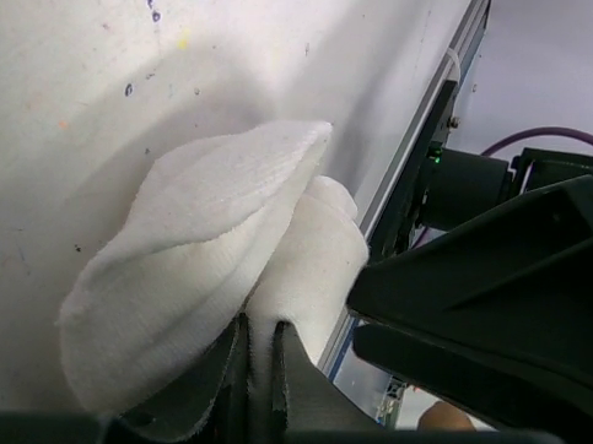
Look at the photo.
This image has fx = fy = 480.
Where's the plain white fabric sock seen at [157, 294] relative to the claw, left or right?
Left!
